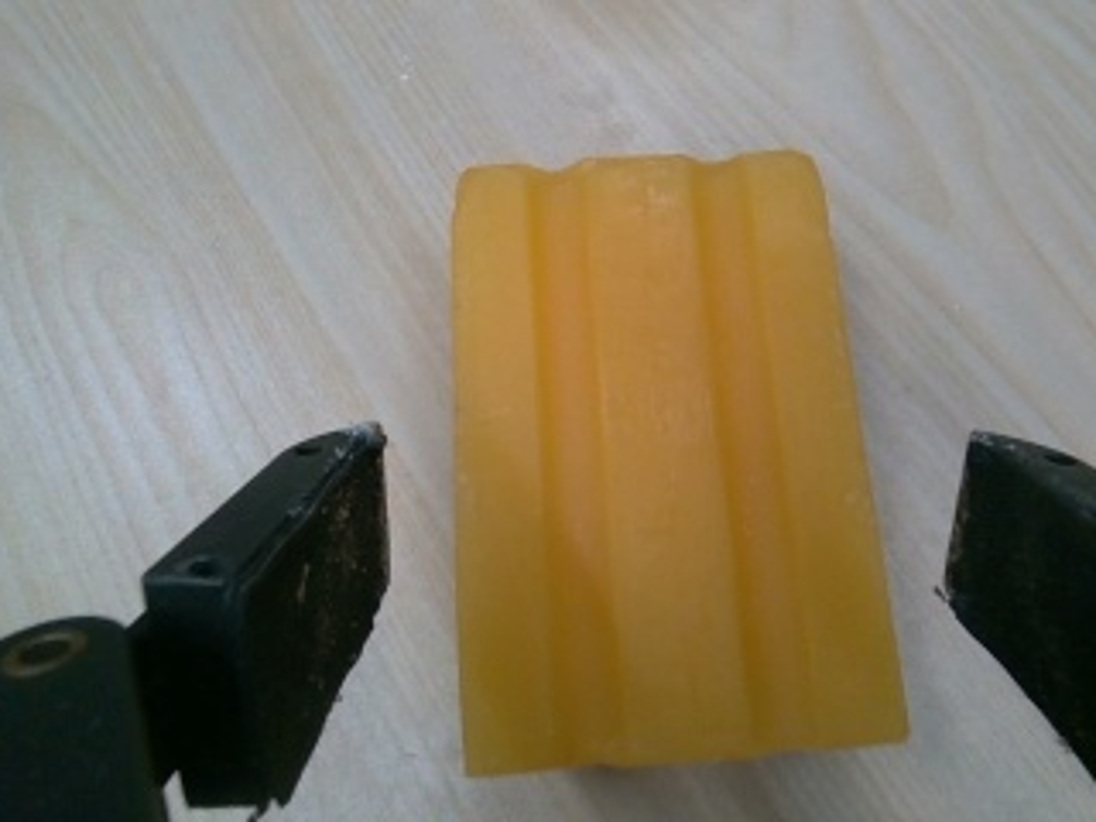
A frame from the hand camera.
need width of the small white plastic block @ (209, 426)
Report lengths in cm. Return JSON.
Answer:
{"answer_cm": null}
longest dimension the orange ridged block @ (666, 464)
Report lengths in cm. Return JSON.
Answer:
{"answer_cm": 10.5}
